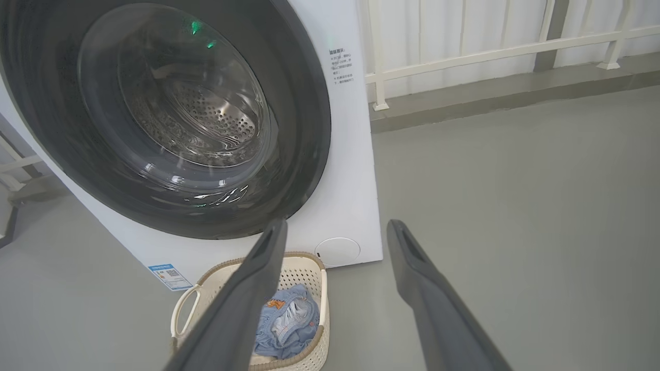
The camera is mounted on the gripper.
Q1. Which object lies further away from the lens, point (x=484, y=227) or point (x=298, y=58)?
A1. point (x=484, y=227)

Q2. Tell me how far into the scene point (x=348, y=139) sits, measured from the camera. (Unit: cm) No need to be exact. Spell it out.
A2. forty-one centimetres

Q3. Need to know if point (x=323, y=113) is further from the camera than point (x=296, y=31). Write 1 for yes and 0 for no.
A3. 1

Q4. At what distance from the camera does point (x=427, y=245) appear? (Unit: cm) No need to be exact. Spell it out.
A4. sixty-three centimetres

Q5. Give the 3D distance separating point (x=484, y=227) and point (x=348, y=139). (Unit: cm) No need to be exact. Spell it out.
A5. forty-six centimetres

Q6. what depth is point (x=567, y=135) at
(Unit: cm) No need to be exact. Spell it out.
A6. eighty-five centimetres

